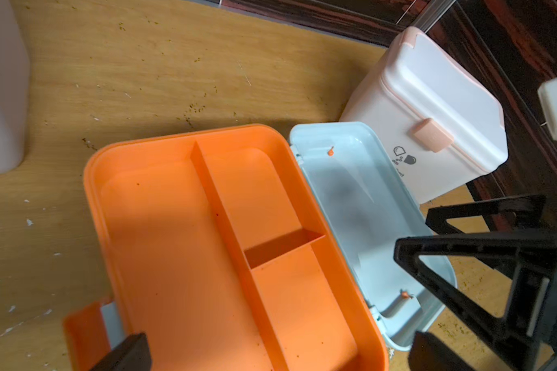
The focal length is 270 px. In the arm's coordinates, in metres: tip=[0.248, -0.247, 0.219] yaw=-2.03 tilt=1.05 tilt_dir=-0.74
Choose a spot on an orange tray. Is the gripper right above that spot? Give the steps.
Orange tray: pixel (233, 282)
Spot straight below the gripper: (204, 353)
Offset right in the image ~ 0.015 m
Offset up in the image ~ 0.043 m
Image right, in the arm's axes = (cos(yaw), sin(yaw)) = (cos(-2.03), sin(-2.03)) = (-0.443, -0.896)
Image up, in the arm's axes = (-sin(yaw), cos(yaw)) = (0.896, -0.443)
Move = offset right * image right + offset up * image up = 0.015 * (-0.443, -0.896) + 0.043 * (0.896, -0.443) = (0.032, -0.032) m
New position = tip + move = (0.248, -0.247) + (0.032, -0.032) = (0.280, -0.279) m
Distance to move = sqrt(0.032**2 + (-0.032)**2) = 0.045 m
Lined up (within 0.02 m)? 0.045 >= 0.02, so no
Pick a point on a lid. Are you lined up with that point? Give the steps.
Lid: pixel (423, 77)
Spot straight below the gripper: (204, 353)
Offset right in the image ~ 0.240 m
Offset up in the image ~ 0.305 m
Image right, in the arm's axes = (cos(yaw), sin(yaw)) = (cos(-2.03), sin(-2.03)) = (-0.443, -0.896)
Image up, in the arm's axes = (-sin(yaw), cos(yaw)) = (0.896, -0.443)
Move = offset right * image right + offset up * image up = 0.240 * (-0.443, -0.896) + 0.305 * (0.896, -0.443) = (0.167, -0.350) m
New position = tip + move = (0.248, -0.247) + (0.167, -0.350) = (0.415, -0.597) m
Distance to move = sqrt(0.167**2 + (-0.350)**2) = 0.388 m
Lined up (within 0.02 m)? 0.388 >= 0.02, so no
